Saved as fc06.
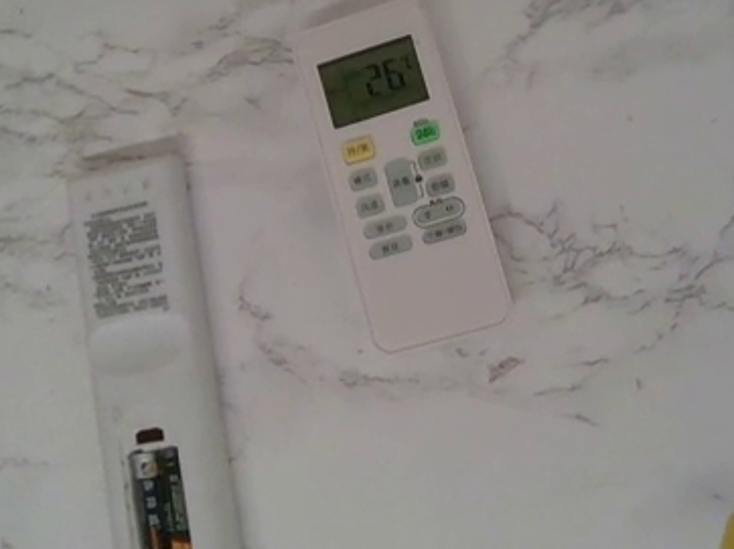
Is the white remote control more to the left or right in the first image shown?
Left
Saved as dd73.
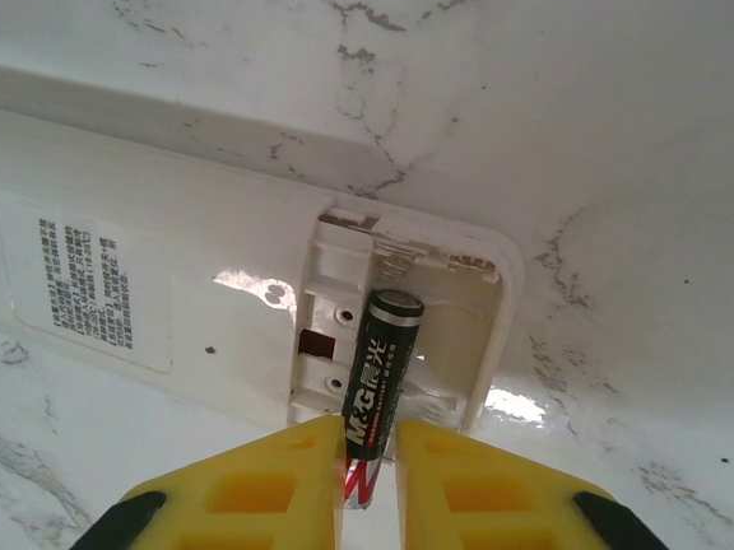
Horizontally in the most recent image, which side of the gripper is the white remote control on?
Left
